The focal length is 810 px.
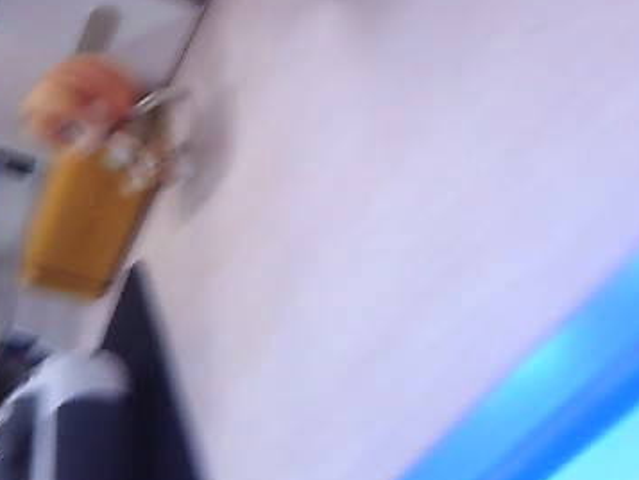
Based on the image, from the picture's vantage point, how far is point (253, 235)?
38.2 cm

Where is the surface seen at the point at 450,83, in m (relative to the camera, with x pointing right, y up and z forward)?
(0.043, 0.051, 0.264)

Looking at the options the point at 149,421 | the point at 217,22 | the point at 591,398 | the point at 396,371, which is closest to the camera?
the point at 591,398

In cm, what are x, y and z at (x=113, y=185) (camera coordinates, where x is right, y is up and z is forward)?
(-13.6, 3.6, 54.8)

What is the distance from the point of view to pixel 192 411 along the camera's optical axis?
1.280ft

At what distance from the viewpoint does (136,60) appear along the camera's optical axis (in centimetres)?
59.3

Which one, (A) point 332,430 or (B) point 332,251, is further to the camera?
(B) point 332,251

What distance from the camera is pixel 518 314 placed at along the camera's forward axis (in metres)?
0.205

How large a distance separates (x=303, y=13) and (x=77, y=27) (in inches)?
9.14

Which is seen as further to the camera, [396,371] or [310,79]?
[310,79]

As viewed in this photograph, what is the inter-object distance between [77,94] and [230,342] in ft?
0.521

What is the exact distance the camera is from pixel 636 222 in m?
0.179

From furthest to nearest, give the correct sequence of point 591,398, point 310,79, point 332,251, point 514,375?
point 310,79
point 332,251
point 514,375
point 591,398

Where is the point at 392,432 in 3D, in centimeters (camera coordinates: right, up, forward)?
(2.2, -5.7, 24.1)

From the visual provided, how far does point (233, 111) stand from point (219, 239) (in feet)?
0.258

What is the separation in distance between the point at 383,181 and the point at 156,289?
0.815ft

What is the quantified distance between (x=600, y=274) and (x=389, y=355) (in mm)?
85

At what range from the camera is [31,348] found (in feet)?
2.152

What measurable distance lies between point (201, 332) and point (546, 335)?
244 millimetres

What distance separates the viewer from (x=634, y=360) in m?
0.169

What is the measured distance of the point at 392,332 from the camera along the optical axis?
25.4 cm

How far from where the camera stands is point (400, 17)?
0.308 m

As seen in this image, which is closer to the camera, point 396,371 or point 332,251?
point 396,371
